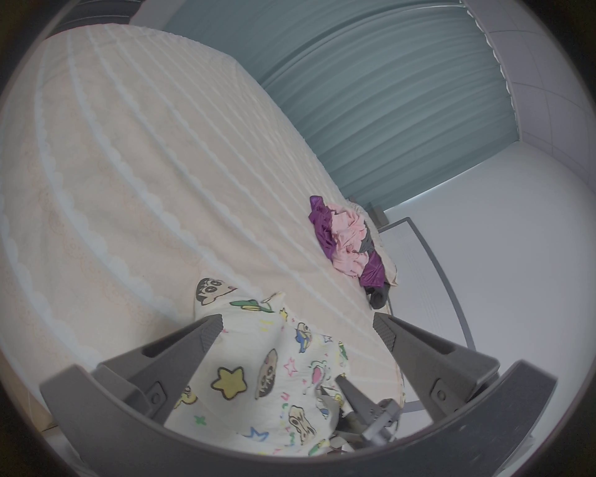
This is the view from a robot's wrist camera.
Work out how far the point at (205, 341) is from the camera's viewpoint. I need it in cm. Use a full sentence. The point at (205, 341) appears at a camera distance of 7.1 centimeters.
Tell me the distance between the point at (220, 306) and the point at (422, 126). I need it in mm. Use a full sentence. A straight line from the point at (220, 306) to the point at (422, 126) would be 1891 millimeters long.
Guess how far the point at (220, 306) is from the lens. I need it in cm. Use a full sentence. The point at (220, 306) is at a depth of 13.8 centimeters.
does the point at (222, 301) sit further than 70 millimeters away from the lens Yes
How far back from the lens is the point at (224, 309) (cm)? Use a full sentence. The depth of the point at (224, 309) is 13.7 centimeters.
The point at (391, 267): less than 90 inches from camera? Yes
